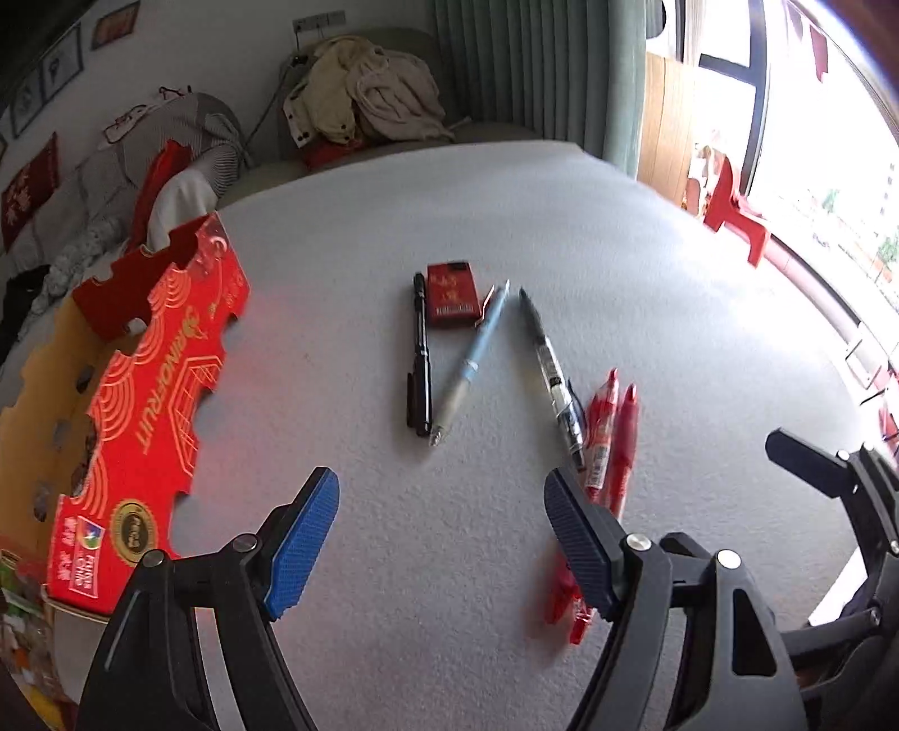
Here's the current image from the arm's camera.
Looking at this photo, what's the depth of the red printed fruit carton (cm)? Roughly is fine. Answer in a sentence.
It's about 15 cm away.
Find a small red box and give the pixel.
(453, 296)
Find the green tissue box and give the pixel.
This image doesn't seem to have a green tissue box in it.
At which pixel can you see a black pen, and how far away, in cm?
(420, 360), 20 cm
